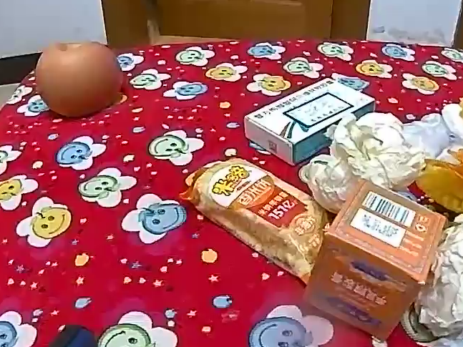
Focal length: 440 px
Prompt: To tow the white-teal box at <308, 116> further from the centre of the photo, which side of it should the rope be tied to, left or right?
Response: Right

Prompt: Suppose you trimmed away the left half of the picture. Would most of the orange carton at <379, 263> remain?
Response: Yes

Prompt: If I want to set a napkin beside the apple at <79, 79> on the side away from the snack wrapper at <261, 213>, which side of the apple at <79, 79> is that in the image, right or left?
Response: Left

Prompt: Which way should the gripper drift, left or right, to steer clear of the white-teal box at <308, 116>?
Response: Left

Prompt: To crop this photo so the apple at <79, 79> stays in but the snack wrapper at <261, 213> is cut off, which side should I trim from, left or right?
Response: Right

